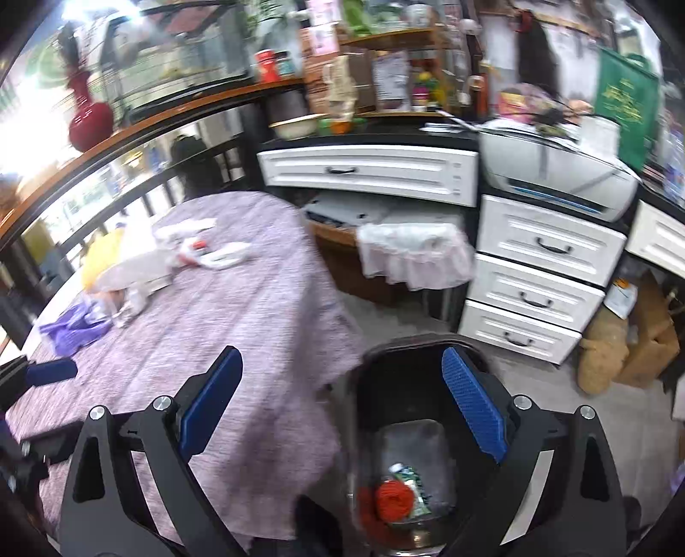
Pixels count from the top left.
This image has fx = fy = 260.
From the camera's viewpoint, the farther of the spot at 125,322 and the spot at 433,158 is the spot at 433,158.
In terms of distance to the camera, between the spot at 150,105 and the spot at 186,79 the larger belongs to the spot at 186,79.
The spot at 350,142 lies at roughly 699 mm from the camera.
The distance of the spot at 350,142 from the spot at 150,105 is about 701 mm.
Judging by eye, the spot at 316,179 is 840 mm from the camera.
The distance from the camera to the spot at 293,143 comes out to 808 mm.
